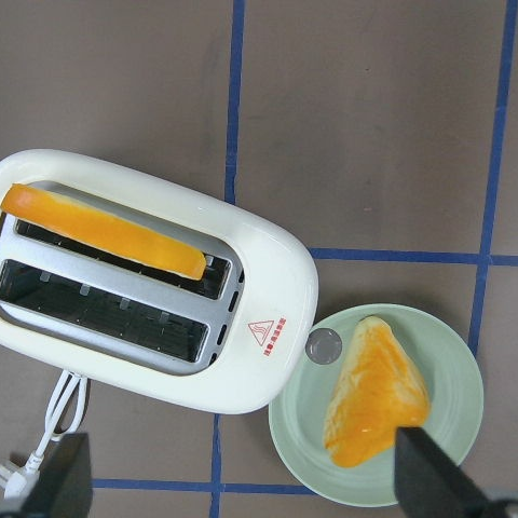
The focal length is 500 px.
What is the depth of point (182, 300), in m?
0.308
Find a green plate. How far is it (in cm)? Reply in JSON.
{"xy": [448, 366], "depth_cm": 47.1}
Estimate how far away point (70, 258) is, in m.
0.303
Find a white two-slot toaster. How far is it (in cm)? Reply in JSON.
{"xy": [215, 342], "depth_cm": 31.0}
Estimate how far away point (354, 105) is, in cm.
44.6
